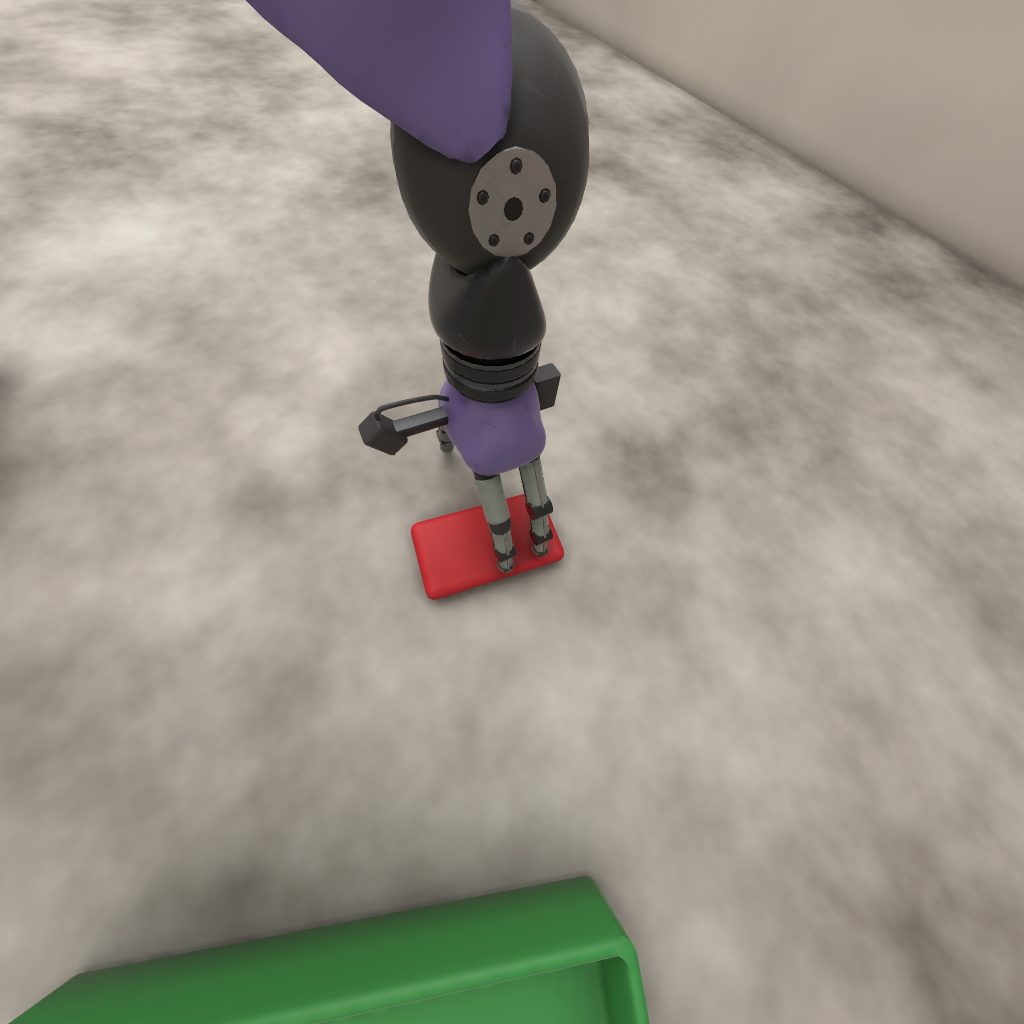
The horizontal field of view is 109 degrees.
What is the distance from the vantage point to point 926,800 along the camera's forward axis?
0.30m

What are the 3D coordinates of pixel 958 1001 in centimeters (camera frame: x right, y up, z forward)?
(31.3, -34.3, 25.1)

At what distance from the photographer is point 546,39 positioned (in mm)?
112

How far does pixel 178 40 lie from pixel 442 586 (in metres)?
1.44

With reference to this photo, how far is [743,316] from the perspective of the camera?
0.56m

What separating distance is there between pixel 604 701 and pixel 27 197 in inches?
41.60

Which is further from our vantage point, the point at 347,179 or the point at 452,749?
the point at 347,179

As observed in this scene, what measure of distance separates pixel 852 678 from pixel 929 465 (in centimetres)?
32.9

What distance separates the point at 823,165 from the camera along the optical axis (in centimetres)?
80.1

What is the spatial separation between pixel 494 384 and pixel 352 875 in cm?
34.8

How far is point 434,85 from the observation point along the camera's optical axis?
99 mm

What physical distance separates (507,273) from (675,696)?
347mm

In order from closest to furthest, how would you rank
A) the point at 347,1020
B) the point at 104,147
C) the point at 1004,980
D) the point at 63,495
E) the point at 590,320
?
the point at 347,1020
the point at 1004,980
the point at 63,495
the point at 590,320
the point at 104,147

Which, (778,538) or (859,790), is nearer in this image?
(859,790)

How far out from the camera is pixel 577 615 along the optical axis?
343mm

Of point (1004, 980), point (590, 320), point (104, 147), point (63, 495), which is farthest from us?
point (104, 147)

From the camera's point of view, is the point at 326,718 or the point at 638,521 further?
the point at 638,521

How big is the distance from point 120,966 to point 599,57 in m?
1.81

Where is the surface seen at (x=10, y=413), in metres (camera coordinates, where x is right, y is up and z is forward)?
(-0.537, 0.106, 0.385)

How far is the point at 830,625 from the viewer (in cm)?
36.0

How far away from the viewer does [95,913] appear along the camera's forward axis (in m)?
0.23

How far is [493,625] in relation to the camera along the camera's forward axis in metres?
0.33

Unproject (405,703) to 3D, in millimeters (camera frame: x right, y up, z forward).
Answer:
(-89, -160, 300)
